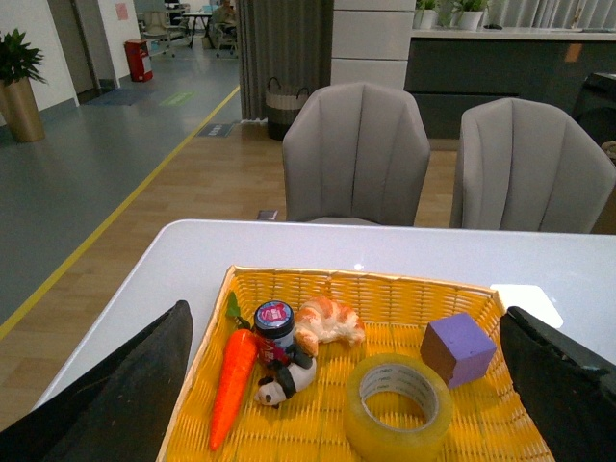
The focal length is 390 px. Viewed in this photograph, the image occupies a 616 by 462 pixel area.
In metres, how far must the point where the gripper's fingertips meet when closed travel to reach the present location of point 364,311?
0.453

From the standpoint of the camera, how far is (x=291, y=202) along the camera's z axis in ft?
3.567

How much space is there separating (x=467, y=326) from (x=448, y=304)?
0.078m

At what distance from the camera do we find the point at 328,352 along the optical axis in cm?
49.9

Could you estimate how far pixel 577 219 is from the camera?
0.978 m

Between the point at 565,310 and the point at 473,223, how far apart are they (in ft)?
1.387

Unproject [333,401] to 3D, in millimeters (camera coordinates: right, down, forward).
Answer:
(30, 190, 439)

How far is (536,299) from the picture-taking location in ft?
1.970

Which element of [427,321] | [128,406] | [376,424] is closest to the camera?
[128,406]

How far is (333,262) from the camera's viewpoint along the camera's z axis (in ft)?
2.293

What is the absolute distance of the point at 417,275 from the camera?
25.89 inches

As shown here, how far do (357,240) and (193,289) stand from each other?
0.330 meters

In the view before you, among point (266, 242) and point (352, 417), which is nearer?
point (352, 417)

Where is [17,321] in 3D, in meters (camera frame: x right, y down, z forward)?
(-1.119, 0.333, 1.469)

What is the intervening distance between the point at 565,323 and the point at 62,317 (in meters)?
1.654

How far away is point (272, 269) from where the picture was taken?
1.752 feet

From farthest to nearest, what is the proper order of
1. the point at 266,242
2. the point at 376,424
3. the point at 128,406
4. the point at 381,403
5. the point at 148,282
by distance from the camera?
the point at 266,242
the point at 148,282
the point at 381,403
the point at 376,424
the point at 128,406

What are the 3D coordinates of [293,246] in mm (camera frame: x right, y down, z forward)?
(-28, 21, 745)

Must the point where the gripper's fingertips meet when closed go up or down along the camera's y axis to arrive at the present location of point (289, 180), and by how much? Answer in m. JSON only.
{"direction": "up", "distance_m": 0.173}

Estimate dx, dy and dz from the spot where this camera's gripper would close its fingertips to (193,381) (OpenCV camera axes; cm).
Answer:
(-12.5, 12.9, 29.1)

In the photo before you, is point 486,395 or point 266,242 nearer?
point 486,395

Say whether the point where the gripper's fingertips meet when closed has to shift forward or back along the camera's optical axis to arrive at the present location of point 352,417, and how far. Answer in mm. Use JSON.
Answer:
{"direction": "forward", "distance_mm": 276}

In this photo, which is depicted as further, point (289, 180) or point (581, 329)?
point (289, 180)

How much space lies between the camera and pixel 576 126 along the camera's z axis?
0.954 m

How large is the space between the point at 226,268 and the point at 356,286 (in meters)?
0.260

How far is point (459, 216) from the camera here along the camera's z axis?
0.995 m

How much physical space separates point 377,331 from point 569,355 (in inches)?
18.40
